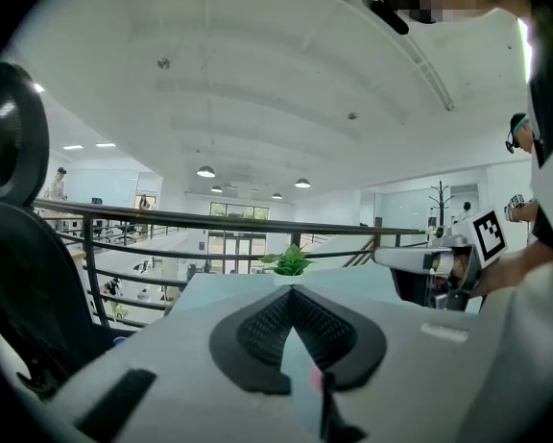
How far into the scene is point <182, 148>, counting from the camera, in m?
About 4.535 m.
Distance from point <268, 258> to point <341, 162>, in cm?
Just about 544.3 cm.
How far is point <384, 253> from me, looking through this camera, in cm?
Close to 15.7 cm.
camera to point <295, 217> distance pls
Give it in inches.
About 280.5 in.
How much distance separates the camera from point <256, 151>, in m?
4.917 m from the camera.
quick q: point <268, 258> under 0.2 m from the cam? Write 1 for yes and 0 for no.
0
